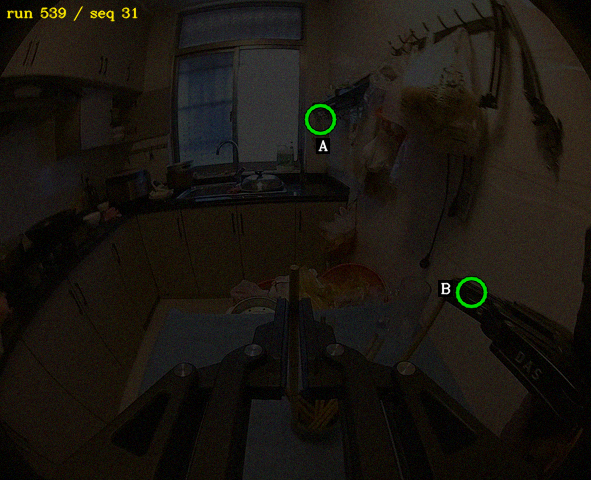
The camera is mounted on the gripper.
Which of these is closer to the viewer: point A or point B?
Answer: Should be point B.
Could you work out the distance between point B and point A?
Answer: Straight line: 176.2 cm.
